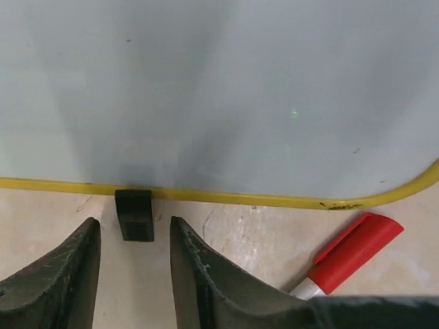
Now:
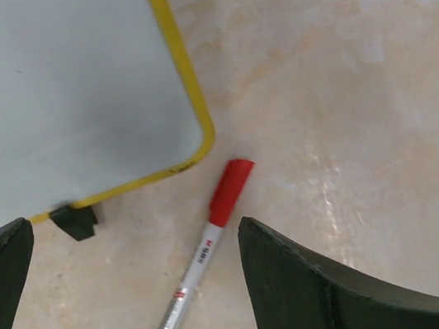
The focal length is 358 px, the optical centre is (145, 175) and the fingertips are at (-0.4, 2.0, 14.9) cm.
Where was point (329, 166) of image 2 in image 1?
out of view
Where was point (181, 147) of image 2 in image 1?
[368, 181]
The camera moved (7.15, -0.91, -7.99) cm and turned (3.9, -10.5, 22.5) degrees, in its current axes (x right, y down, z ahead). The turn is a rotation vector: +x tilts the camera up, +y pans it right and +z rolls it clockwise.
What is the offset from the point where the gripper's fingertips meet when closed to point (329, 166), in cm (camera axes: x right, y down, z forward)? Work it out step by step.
Match in image 1: out of view, so can't triangulate
Estimated depth: about 20.2 cm
Right of the camera = (x - centre x) * depth / focal length = (329 - 145) * 20.2 / 358 = 10.4 cm
Down from the camera = (y - centre y) * depth / focal length = (166 - 175) * 20.2 / 358 = -0.5 cm
Offset = (right, down, depth) - fingertips = (10.4, -0.5, 20.2) - (-0.4, 2.0, 14.9) = (10.8, -2.5, 5.3) cm
Between the fingers? no
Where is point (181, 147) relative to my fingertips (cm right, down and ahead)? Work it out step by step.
Match in image 1: (368, 181)
Lens distortion: small
Without the rotation = (368, 181) rotated by (-3.9, 10.5, -22.5) degrees = (456, 96)
Shift in x = 456 - 181 = 275 px
Pixels from centre = 456 - 145 = 311 px
Depth = (focal length * move right - pixels from centre * move ahead) / shift = (358 * 7.15 - 311 * (-7.99)) / 275 = (2559.7 - (-2484.89)) / 275 = 5044.59 / 275 = 18.3 cm
Right of the camera = (x - centre x) * depth / focal length = (181 - 145) * 18.3 / 358 = 1.8 cm
Down from the camera = (y - centre y) * depth / focal length = (147 - 175) * 18.3 / 358 = -1.4 cm
Offset = (right, down, depth) - fingertips = (1.8, -1.4, 18.3) - (-0.4, 2.0, 14.9) = (2.2, -3.4, 3.4) cm
Between the fingers? no
